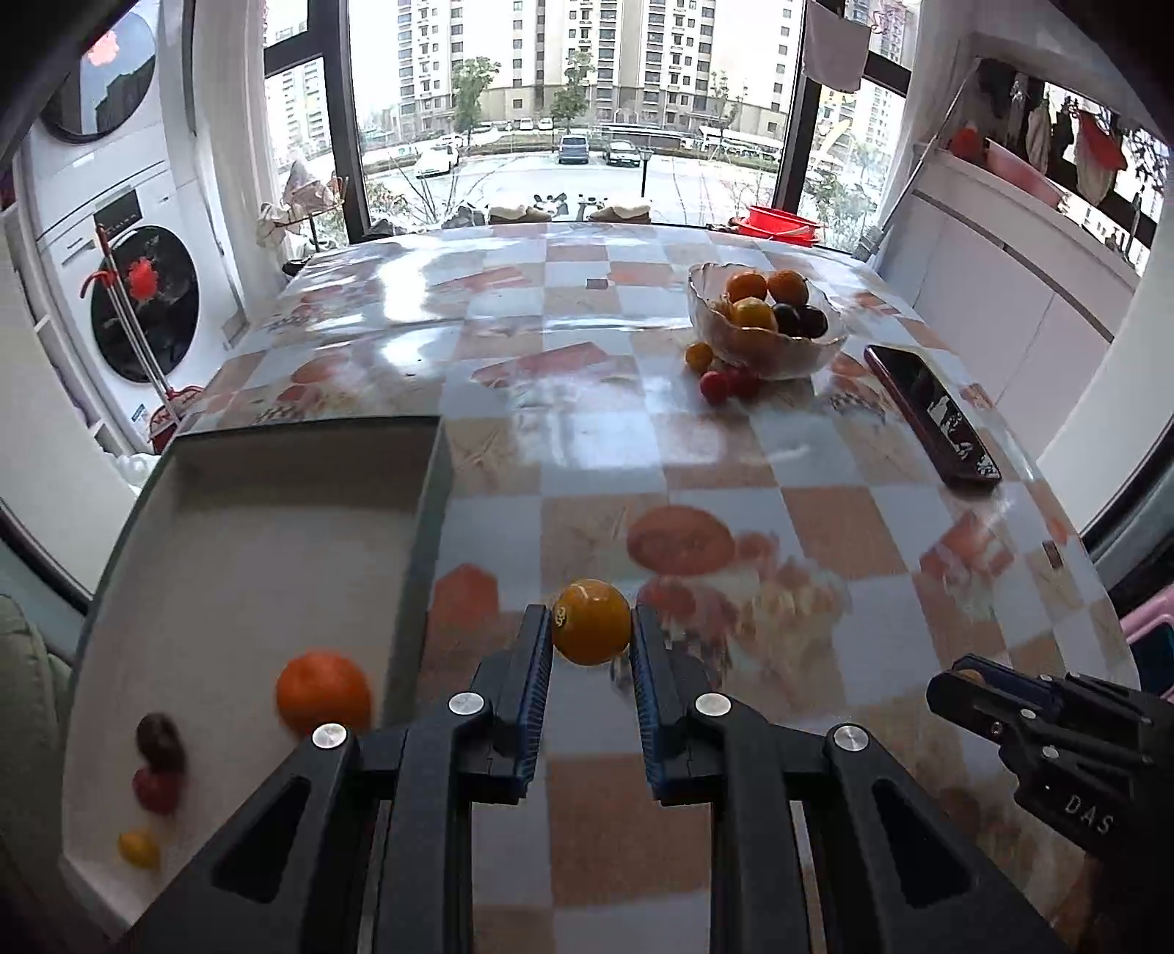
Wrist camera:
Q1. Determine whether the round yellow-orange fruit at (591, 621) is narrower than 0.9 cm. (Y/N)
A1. N

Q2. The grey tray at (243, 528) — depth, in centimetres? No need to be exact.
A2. Roughly 20 cm

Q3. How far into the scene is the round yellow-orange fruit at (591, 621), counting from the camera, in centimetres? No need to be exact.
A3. Roughly 11 cm

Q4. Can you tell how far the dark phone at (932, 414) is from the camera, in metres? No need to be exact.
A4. Roughly 0.27 m

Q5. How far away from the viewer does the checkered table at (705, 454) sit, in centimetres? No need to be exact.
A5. Roughly 24 cm

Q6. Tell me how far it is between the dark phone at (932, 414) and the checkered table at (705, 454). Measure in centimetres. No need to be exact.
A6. Roughly 21 cm

